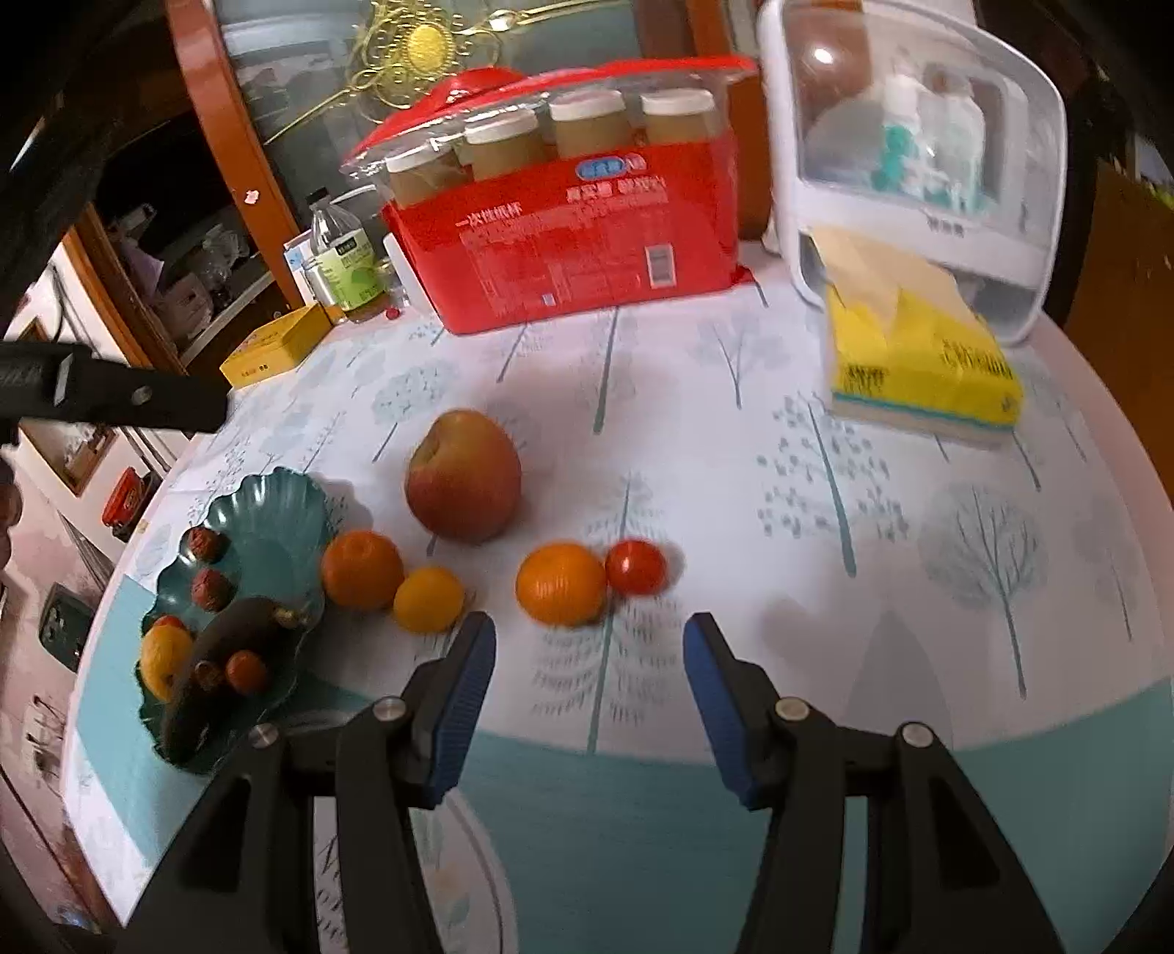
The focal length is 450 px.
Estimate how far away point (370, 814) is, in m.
0.050
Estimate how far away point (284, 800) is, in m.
0.051
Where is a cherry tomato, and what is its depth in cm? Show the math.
Pixel: (637, 568)
Edge pixels: (605, 567), (667, 567)
Size in the image = 667 - 605 = 62 px
True size ~ 2.7 cm
Depth = focal length * true size / size in the image = 450 * 2.7 / 62 = 19.6 cm
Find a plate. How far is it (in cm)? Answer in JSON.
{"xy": [275, 521], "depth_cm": 28.2}
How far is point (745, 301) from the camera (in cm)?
34.3
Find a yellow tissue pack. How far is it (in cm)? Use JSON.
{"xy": [910, 356], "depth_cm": 19.4}
